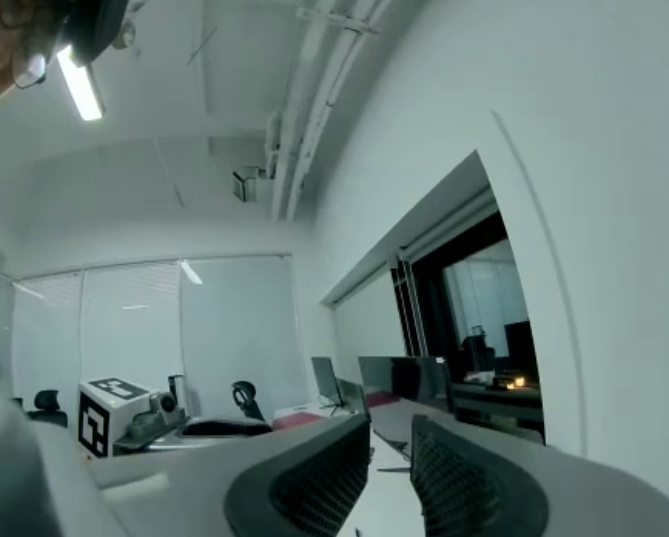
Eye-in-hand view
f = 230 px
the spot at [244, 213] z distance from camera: 2.7 m
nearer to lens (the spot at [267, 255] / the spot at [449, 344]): the spot at [449, 344]
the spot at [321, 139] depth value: 2.5 m
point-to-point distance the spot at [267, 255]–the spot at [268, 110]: 1.5 m
